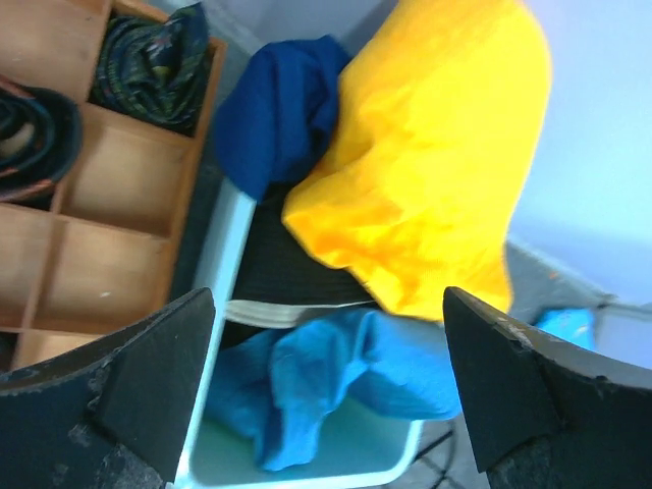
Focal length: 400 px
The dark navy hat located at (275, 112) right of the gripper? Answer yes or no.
no
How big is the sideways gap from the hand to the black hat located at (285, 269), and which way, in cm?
left: 2.9 cm
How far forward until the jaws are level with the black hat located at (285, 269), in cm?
~8.3 cm
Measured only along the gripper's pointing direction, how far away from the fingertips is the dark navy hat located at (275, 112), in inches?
~5.3 in
